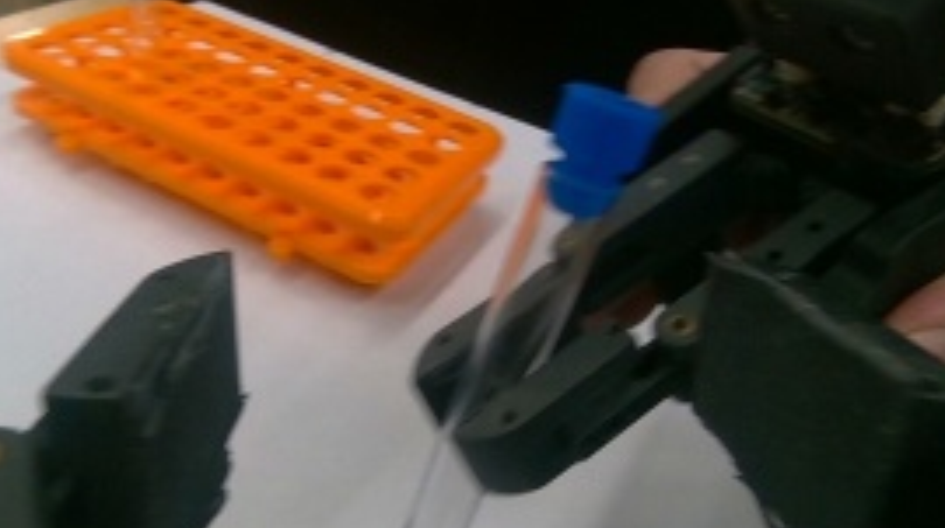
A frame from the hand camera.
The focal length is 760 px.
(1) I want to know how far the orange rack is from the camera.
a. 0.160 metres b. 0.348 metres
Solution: b
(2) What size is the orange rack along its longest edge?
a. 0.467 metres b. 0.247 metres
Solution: b
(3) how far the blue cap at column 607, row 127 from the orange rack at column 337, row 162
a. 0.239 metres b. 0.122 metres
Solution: a
